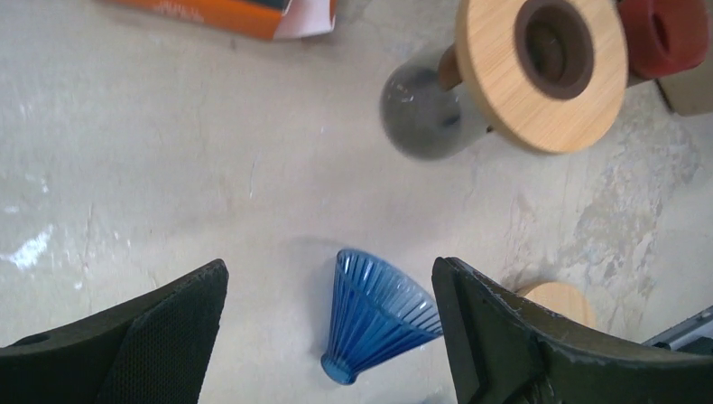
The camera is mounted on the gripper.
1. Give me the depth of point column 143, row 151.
26.5 centimeters
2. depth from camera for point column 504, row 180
37.9 centimeters
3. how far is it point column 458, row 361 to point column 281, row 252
19.9 centimeters
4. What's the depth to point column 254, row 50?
29.6 centimeters
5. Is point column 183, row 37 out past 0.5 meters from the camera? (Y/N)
N
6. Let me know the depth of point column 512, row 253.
37.9 centimeters
